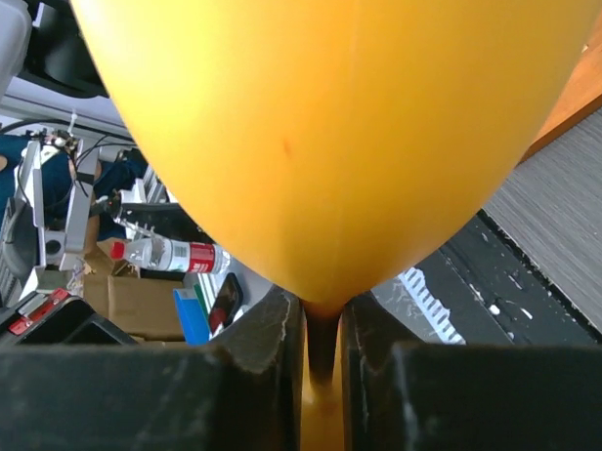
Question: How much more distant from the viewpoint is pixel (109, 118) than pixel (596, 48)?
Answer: 410 millimetres

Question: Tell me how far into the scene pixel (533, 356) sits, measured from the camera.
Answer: 33 millimetres

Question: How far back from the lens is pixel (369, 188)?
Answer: 67 millimetres

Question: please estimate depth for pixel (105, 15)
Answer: 66 millimetres

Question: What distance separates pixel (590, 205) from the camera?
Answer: 362 millimetres

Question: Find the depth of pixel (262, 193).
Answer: 71 millimetres

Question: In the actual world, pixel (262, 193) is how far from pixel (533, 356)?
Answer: 49 millimetres

